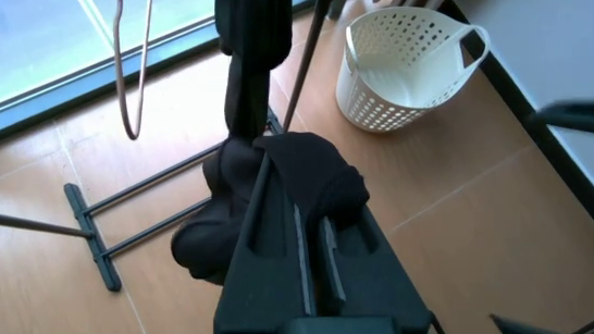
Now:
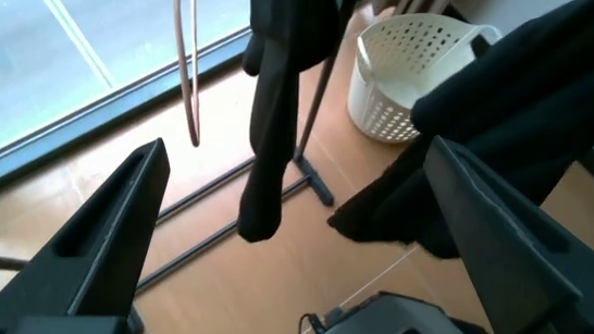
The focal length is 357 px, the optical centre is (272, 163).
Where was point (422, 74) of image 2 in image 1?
[413, 67]
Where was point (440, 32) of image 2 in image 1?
[431, 27]
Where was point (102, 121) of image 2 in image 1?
[94, 86]
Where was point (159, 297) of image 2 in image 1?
[137, 259]
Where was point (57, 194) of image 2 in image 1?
[46, 154]
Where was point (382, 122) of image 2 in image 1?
[365, 112]
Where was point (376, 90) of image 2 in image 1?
[360, 81]
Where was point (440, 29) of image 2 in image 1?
[432, 25]
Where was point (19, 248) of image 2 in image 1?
[7, 202]
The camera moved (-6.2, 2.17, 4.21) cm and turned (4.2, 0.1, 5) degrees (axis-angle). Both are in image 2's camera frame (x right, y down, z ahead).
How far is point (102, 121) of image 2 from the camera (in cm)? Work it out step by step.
In image 1: (94, 86)
Lens distortion: small
Corrected for the turn = (94, 86) rotated by (-4.2, -0.1, -5) degrees = (90, 128)
Shift in x = 90 - 102 = -12 px
Pixels from centre = 90 - 272 = -182 px
Depth = (focal length * move right - pixels from centre * move ahead) / shift = (357 * (-6.2) - (-182) * 4.21) / (-12) = (-2213.4 - (-766.22)) / (-12) = -1447.18 / (-12) = 120.6 cm
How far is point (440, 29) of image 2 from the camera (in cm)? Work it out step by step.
In image 1: (432, 25)
Lens distortion: small
Corrected for the turn = (432, 25) rotated by (-4.2, -0.1, -5) degrees = (416, 41)
Shift in x = 416 - 440 = -24 px
Pixels from centre = 416 - 272 = 144 px
Depth = (focal length * move right - pixels from centre * move ahead) / shift = (357 * (-6.2) - 144 * 4.21) / (-24) = (-2213.4 - 606.24) / (-24) = -2819.64 / (-24) = 117.5 cm
